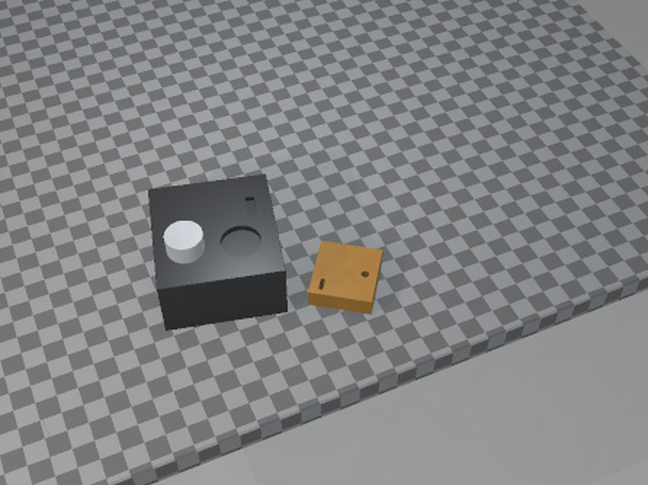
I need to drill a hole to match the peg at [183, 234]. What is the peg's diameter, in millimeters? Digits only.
39
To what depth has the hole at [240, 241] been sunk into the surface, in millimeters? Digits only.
7
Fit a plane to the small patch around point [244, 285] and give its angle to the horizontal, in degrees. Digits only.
90
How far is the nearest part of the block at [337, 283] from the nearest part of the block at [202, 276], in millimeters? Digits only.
22
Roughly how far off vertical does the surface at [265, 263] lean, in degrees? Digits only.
90
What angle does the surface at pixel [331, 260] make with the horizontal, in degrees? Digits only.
0
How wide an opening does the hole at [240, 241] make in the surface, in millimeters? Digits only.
43
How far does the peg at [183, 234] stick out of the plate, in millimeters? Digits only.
22
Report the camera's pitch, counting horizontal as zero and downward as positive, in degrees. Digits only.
50
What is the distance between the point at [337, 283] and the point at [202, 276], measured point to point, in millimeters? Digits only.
146
